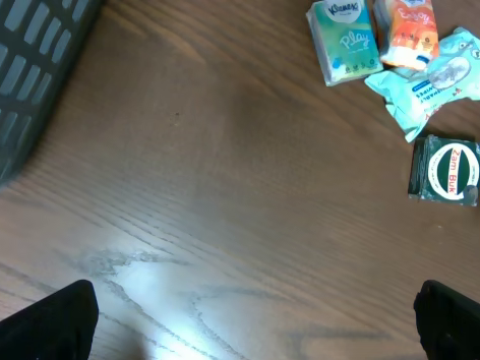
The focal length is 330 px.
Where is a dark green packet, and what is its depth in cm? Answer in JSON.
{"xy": [446, 161], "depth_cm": 32.2}
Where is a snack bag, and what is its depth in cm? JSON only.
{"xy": [406, 20], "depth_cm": 28.8}
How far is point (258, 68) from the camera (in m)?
0.320
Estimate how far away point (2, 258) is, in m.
0.298
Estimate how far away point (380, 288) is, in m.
0.343
